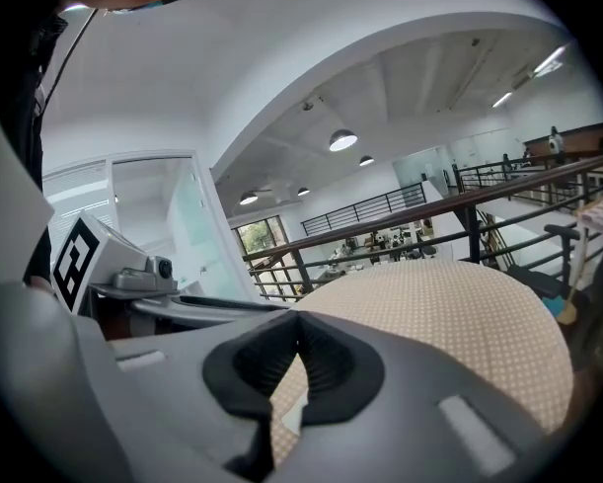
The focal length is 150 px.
[request] Say the depth of the spot at pixel (222,130). Tell me briefly.
[reply] Estimated at 1.38 m.
[request] Estimate, in the real 3D scene, the distance from the spot at pixel (222,130) to the spot at pixel (382,142). Answer in a sentence.
[reply] It's about 6.67 m.
[request] Along the viewing direction, how far away is the spot at pixel (343,113)? Answer in a sentence.
[reply] The depth is 3.63 m.
